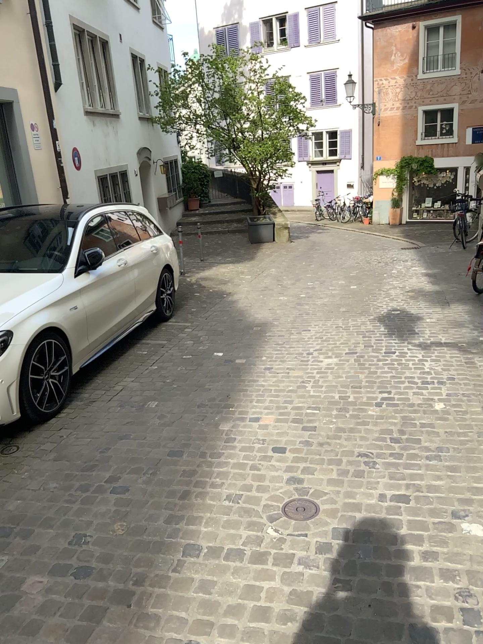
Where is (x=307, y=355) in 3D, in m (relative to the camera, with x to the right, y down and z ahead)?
(0.60, 0.36, 4.85)

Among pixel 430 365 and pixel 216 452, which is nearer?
pixel 216 452

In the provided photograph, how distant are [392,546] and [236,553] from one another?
0.67 meters

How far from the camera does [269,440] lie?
3.33 m

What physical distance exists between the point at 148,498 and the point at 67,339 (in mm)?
1825

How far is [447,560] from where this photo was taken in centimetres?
219

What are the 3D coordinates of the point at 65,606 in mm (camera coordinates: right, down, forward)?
(-687, 1144, 2102)

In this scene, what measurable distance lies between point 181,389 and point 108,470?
4.13 ft

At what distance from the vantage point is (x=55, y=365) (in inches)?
158

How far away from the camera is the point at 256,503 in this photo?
8.79 ft

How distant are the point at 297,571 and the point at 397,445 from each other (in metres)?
1.19

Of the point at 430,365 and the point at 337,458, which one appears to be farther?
the point at 430,365

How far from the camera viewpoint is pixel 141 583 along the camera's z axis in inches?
86.6

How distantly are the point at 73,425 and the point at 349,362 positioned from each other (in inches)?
89.7

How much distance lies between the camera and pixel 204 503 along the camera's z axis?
8.91 ft

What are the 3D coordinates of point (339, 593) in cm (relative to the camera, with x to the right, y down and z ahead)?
(38, 107, 206)

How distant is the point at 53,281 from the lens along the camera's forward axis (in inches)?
177

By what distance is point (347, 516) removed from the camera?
8.29ft

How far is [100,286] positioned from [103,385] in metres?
0.87

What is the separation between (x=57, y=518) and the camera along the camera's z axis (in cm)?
269
